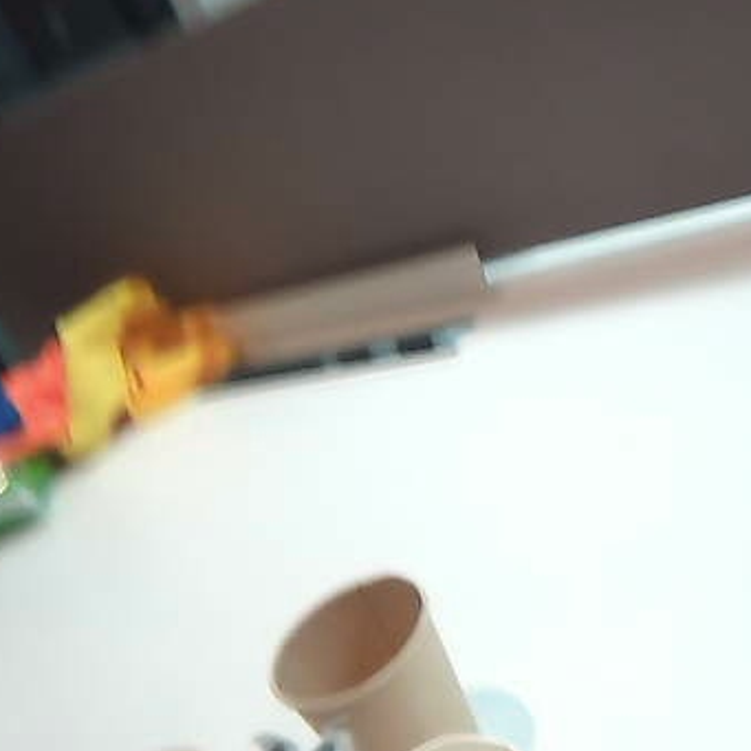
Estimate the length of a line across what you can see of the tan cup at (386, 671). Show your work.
Physical size ≈ 6.3 cm
Edges: (302, 715), (442, 644)
Size in pixels = √((442 − 302)² + (715 − 644)²) = 157 px
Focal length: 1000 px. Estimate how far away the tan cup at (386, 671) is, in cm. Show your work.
Depth = focal length × physical size / size in pixels = 1000 × 6.3 / 157 = 40.1 cm
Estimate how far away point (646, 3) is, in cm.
74.3
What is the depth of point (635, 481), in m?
0.589
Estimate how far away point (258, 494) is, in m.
0.804
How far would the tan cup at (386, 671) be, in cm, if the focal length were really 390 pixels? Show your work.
Depth = focal length × physical size / size in pixels = 390 × 6.3 / 157 = 15.6 cm
